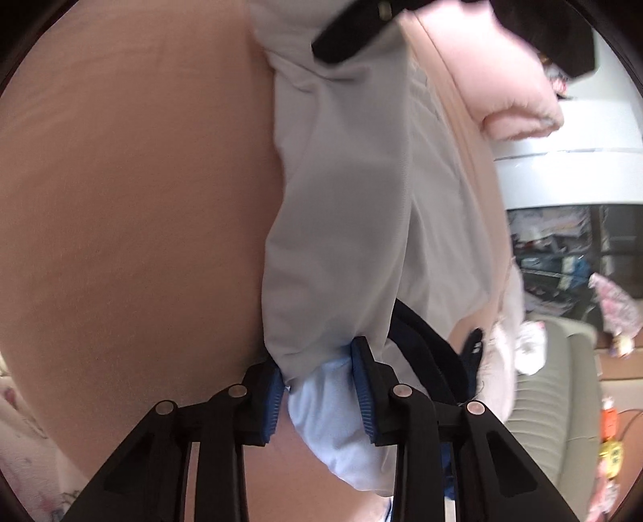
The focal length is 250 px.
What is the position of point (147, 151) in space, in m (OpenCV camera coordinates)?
(-0.071, -0.053, 0.073)

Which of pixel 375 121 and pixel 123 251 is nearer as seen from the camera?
pixel 123 251

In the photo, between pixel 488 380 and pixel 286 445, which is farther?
pixel 488 380

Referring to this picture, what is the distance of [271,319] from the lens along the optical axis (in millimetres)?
110

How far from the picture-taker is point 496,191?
2.276ft

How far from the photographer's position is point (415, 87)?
0.24 m

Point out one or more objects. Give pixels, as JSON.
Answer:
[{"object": "white cabinet", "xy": [570, 172]}, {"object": "pink pillow", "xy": [518, 96]}, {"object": "grey sofa", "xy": [558, 394]}]

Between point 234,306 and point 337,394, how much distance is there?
61 millimetres

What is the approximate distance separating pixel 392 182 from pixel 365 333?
0.267ft

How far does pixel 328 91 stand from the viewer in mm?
123

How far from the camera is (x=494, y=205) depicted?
0.61m

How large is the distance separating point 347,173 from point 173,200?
8.4 centimetres

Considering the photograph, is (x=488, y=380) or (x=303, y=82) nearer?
(x=303, y=82)

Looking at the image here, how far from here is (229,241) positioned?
0.341 ft

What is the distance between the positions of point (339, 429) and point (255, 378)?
0.05m

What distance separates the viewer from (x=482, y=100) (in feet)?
1.66

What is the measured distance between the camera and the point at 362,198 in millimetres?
122

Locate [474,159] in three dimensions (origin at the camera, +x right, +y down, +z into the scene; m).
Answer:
(0.364, -0.289, 0.463)
